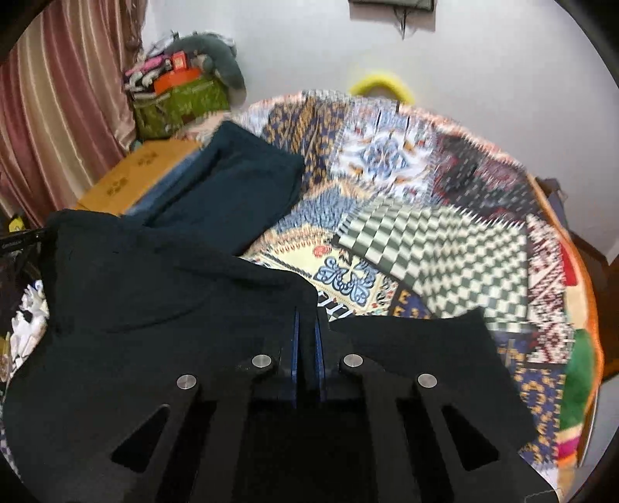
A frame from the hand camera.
(1) How much more remote from the camera is the spot at x=320, y=102 than the spot at x=429, y=204? Round it.
Solution: It's 5 inches farther away.
(2) In this picture, how far from the camera is the big bed at x=406, y=216? Round it.
Solution: The depth is 12 inches.
(3) Is the separation between the spot at x=296, y=203 and the camera under 8 inches? (yes/no)
Solution: No.
(4) Pick the farther one: the spot at x=302, y=69 or the spot at x=359, y=374.
Solution: The spot at x=302, y=69 is further.
